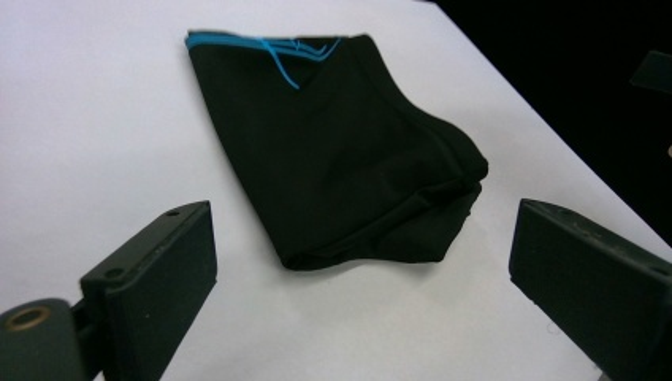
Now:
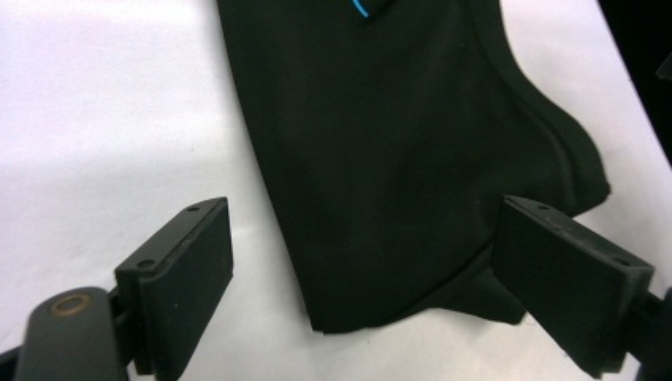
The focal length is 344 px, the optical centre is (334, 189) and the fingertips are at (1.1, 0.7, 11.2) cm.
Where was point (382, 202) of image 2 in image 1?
[319, 184]
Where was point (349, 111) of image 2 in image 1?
[292, 139]
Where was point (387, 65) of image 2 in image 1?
[315, 112]
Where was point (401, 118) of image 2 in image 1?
[328, 139]
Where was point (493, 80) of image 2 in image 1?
[389, 109]
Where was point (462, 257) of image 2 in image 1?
[379, 209]
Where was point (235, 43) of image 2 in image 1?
[214, 109]
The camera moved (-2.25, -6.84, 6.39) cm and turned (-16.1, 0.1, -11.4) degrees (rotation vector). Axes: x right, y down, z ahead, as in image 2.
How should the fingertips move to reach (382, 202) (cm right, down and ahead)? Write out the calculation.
Match in image 1: (319, 184)
Lens distortion: small
Corrected for the turn = (319, 184) rotated by (16.1, -0.1, 11.4) degrees = (329, 82)
Shift in y = 82 - 202 = -120 px
Pixels from centre = 82 - 189 = -107 px
Depth = (focal length * move down - pixels from centre * move ahead) / shift = (344 * (-6.84) - (-107) * 6.39) / (-120) = (-2352.96 - (-683.73)) / (-120) = -1669.23 / (-120) = 13.9 cm
Right of the camera = (x - centre x) * depth / focal length = (382 - 334) * 13.9 / 344 = 1.9 cm
Down from the camera = (y - centre y) * depth / focal length = (202 - 189) * 13.9 / 344 = 0.5 cm
Offset = (right, down, depth) - fingertips = (1.9, 0.5, 13.9) - (1.1, 0.7, 11.2) = (0.8, -0.2, 2.7) cm
Between the fingers? no
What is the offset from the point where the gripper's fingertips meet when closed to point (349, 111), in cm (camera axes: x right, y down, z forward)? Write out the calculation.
Match in image 1: (292, 139)
Lens distortion: small
Corrected for the turn = (292, 139) rotated by (16.1, -0.1, 11.4) degrees = (309, 25)
Shift in y = 25 - 111 = -86 px
Pixels from centre = 25 - 189 = -164 px
Depth = (focal length * move down - pixels from centre * move ahead) / shift = (344 * (-6.84) - (-164) * 6.39) / (-86) = (-2352.96 - (-1047.96)) / (-86) = -1305 / (-86) = 15.2 cm
Right of the camera = (x - centre x) * depth / focal length = (349 - 334) * 15.2 / 344 = 0.7 cm
Down from the camera = (y - centre y) * depth / focal length = (111 - 189) * 15.2 / 344 = -3.4 cm
Offset = (right, down, depth) - fingertips = (0.7, -3.4, 15.2) - (1.1, 0.7, 11.2) = (-0.4, -4.1, 4.0) cm
Between the fingers? no
